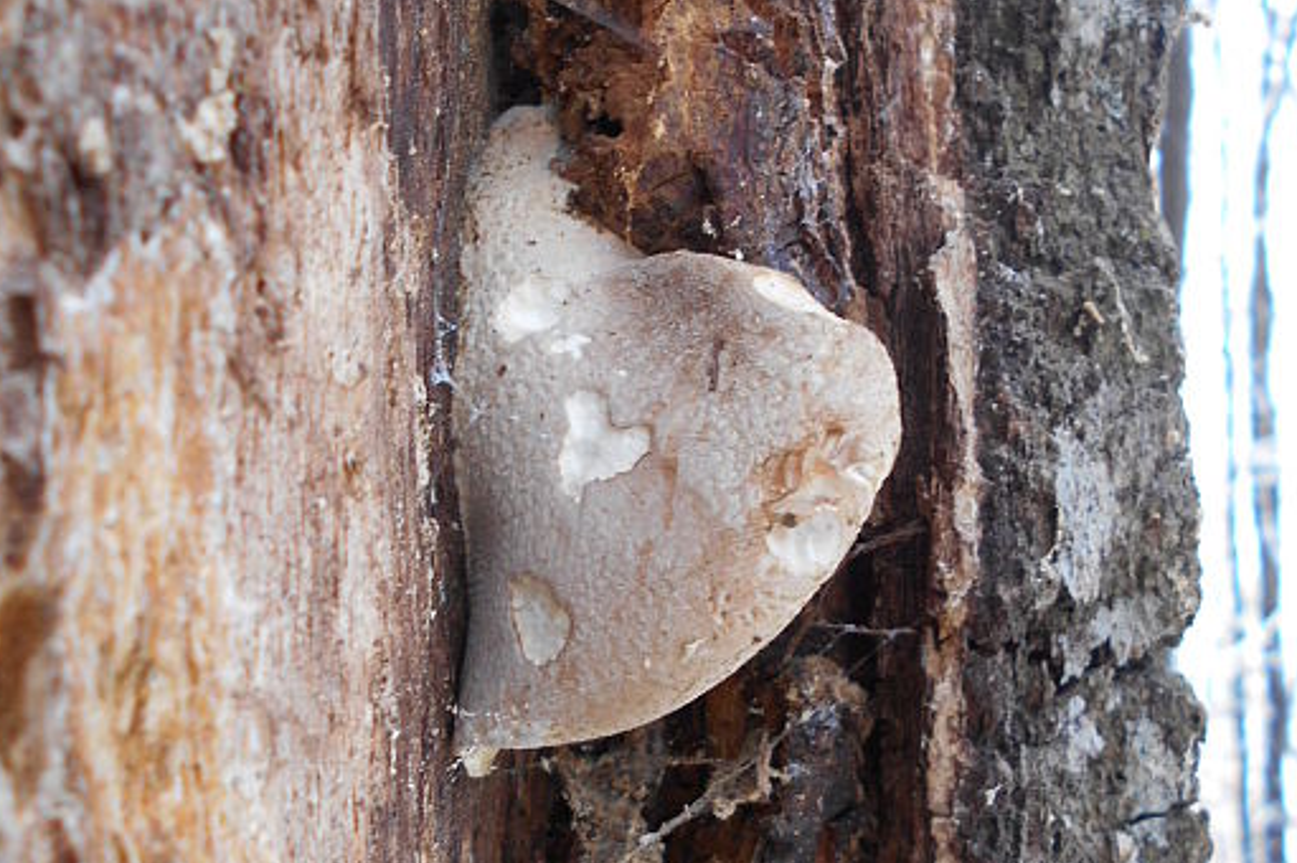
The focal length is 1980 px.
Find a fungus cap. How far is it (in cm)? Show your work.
Pixel: (638, 460)
Edge pixels: (552, 115), (638, 724)
Apparent size = √((638 − 552)² + (724 − 115)²) = 615 px
Real size ≈ 7.5 cm
Depth = focal length × real size ÷ apparent size = 1980 × 7.5 ÷ 615 = 24.1 cm
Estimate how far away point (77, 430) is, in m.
0.190
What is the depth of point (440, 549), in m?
0.248
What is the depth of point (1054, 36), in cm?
28.4
